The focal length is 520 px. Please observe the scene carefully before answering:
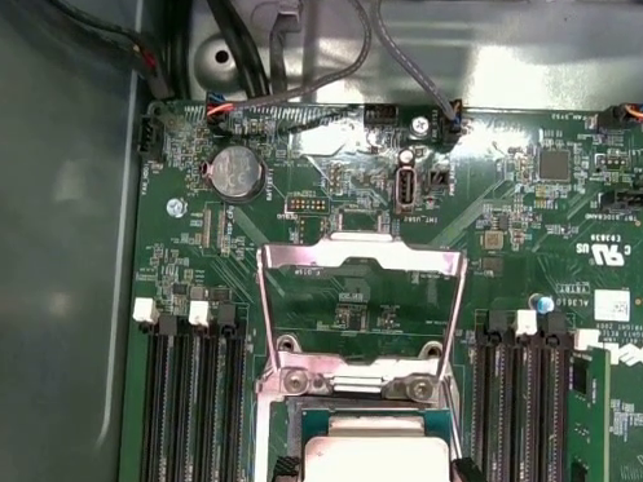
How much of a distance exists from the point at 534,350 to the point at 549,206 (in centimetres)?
5.5

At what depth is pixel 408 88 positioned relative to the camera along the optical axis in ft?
0.707

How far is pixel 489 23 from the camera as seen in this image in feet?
0.709

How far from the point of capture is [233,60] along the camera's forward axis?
0.224 meters

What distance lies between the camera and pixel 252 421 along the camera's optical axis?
19.2 centimetres

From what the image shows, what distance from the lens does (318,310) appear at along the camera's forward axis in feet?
0.644

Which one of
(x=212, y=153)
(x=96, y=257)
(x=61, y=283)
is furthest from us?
(x=212, y=153)

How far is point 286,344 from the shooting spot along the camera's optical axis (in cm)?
19.8

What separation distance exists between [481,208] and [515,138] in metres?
0.030

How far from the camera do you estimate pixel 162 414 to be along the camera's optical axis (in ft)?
0.637

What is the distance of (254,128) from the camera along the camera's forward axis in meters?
0.206

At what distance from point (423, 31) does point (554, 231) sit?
10.0cm

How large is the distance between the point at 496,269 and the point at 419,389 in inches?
2.12

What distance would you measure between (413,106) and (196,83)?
96mm

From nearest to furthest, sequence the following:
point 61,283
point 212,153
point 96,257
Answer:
1. point 61,283
2. point 96,257
3. point 212,153

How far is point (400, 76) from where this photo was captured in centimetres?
21.6

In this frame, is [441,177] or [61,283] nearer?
[61,283]

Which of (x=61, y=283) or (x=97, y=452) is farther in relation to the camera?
(x=97, y=452)

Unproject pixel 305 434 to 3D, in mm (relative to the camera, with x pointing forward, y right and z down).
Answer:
(149, -4, 57)

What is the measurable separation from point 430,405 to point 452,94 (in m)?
0.126

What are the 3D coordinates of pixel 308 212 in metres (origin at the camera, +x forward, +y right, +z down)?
(0.201, -0.005, -0.011)

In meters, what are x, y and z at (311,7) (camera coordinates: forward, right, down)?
(0.224, -0.004, -0.101)
